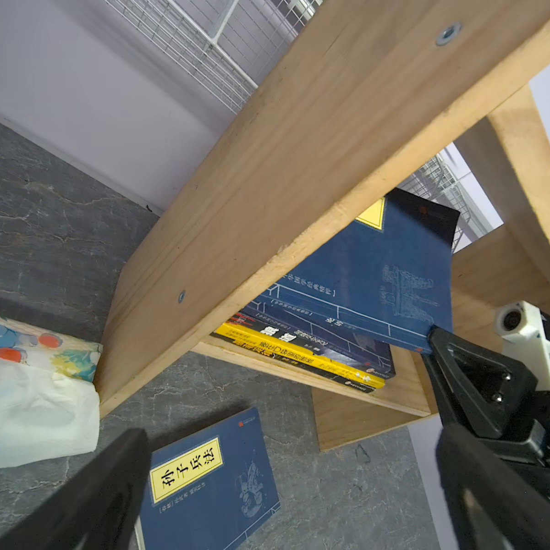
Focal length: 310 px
Operator: Can you tell if your hand is to the left of the navy book located at 210,491? Return JSON.
Robot: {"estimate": false}
Operator: Quick one: left or right to line the gripper up with the yellow title label located at 188,466? Return JSON.
Robot: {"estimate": "left"}
Operator: If the gripper has to avoid the yellow title label located at 188,466, which way should it move vertically in the image, up or down? Return JSON.
Robot: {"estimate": "up"}
